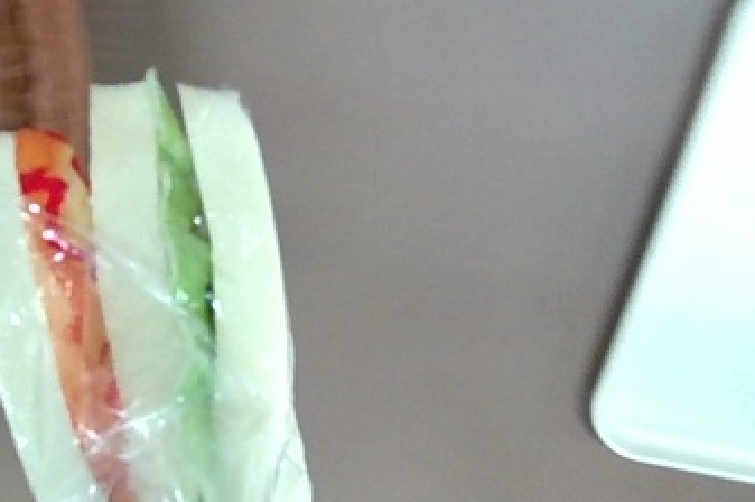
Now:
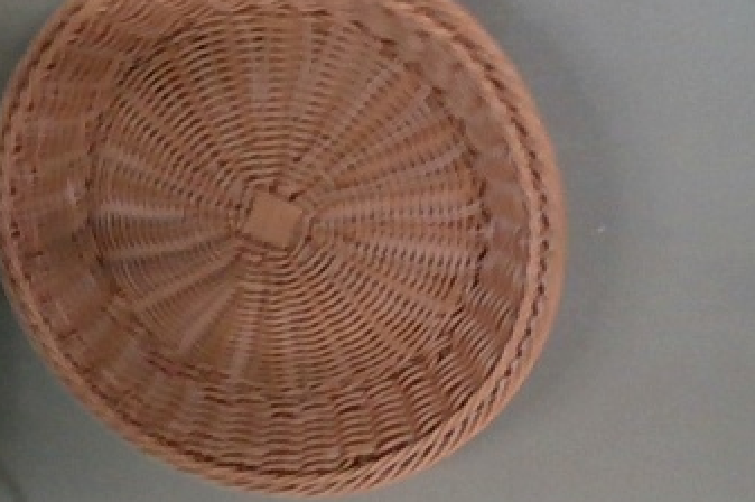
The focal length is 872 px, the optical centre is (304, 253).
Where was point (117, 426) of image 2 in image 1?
out of view
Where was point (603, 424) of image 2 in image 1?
hidden
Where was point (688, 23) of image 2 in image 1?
out of view
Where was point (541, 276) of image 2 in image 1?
hidden
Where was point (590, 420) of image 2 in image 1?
hidden
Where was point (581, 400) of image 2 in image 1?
hidden
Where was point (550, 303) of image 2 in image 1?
hidden
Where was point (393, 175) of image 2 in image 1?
out of view
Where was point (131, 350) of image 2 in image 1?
out of view
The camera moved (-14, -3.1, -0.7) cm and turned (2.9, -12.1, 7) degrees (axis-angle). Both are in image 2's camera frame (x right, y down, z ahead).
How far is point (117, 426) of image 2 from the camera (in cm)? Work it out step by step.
In image 1: out of view, so can't triangulate
Depth by eye ≈ 48.8 cm
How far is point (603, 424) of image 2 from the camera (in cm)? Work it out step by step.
In image 1: hidden, so can't triangulate
Depth by eye ≈ 48.1 cm
